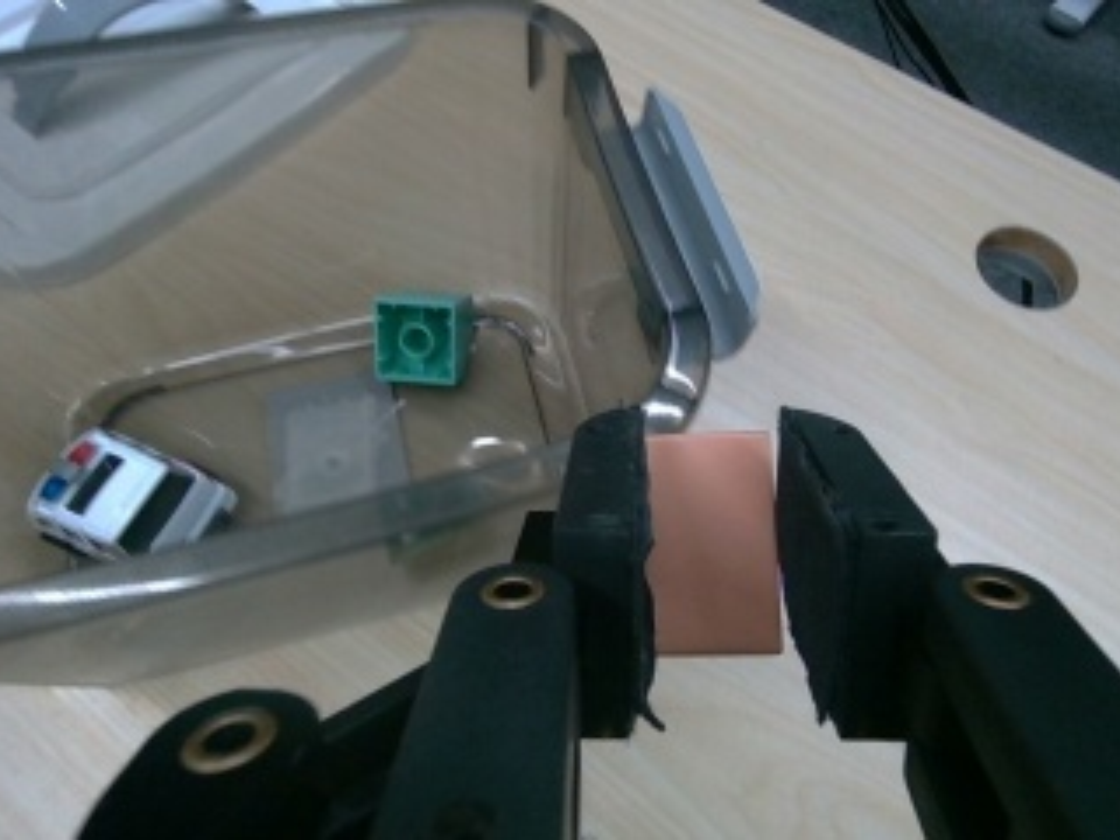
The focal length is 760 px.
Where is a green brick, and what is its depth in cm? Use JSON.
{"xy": [421, 337], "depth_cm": 30.3}
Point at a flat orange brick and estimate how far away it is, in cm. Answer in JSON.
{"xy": [715, 544], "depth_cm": 10.4}
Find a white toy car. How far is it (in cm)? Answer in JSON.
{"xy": [124, 495], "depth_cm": 24.2}
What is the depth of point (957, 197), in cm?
38.3
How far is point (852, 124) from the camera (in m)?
0.401
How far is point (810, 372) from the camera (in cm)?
33.0
